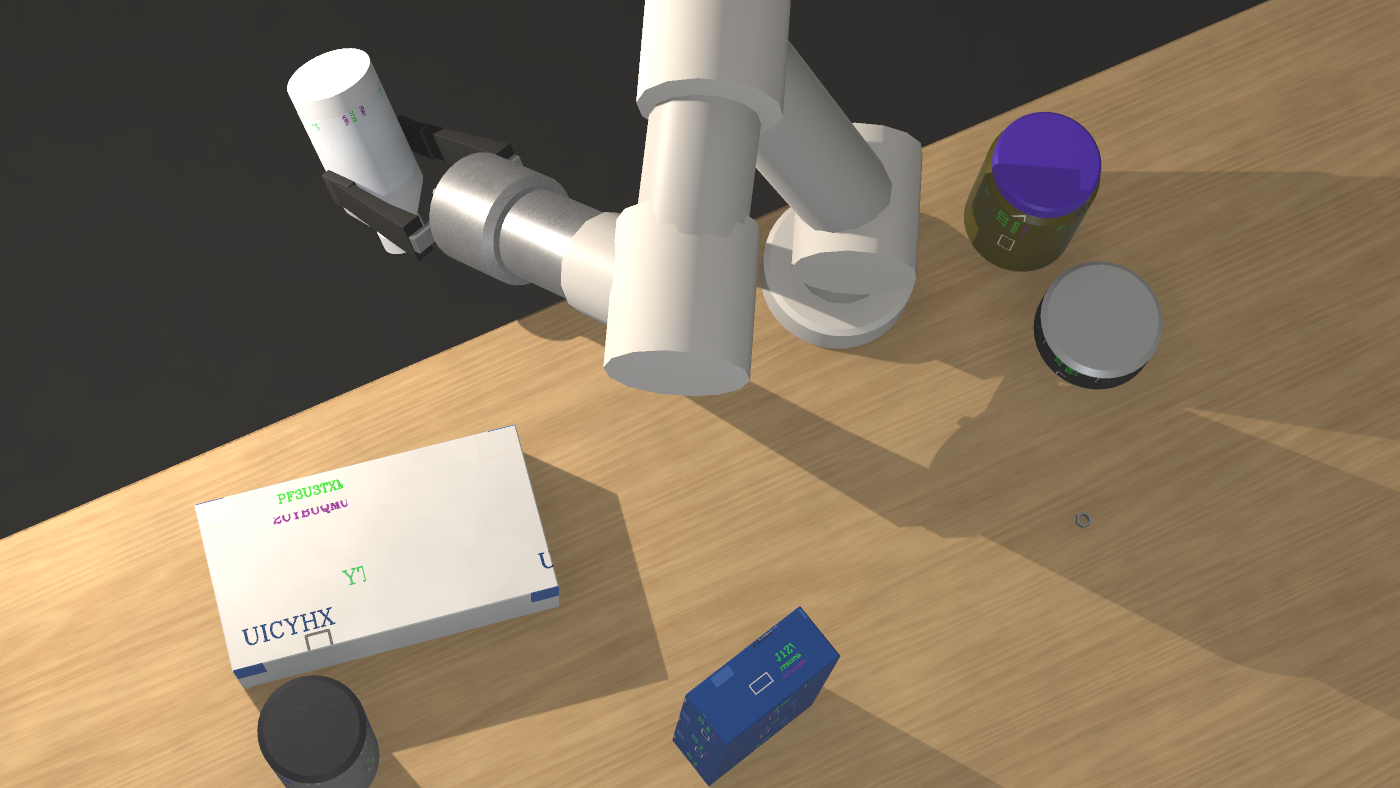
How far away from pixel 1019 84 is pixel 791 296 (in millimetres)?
847

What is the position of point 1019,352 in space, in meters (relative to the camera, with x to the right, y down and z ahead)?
(0.223, -0.029, 1.715)

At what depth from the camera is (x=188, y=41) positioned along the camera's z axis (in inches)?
94.99

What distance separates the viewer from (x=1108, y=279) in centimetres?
169.8

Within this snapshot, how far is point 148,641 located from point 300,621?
0.122m

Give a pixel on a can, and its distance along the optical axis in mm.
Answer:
(1098, 325), 1687 mm

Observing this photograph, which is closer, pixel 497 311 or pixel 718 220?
pixel 718 220

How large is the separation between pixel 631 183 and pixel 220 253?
0.400 m

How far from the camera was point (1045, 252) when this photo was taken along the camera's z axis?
1.694 meters

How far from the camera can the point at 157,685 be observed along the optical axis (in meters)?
1.613

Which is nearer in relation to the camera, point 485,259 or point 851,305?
point 485,259

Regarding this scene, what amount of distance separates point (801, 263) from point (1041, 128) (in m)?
0.199

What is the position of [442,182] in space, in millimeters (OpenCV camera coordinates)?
(-154, -126, 1472)

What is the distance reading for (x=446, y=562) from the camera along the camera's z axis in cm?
158.6

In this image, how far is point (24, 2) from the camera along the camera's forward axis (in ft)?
7.923

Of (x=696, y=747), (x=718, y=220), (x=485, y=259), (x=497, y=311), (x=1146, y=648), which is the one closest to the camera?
(x=718, y=220)

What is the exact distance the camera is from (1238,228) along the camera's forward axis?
5.750 ft

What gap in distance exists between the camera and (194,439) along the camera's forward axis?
7.531 ft
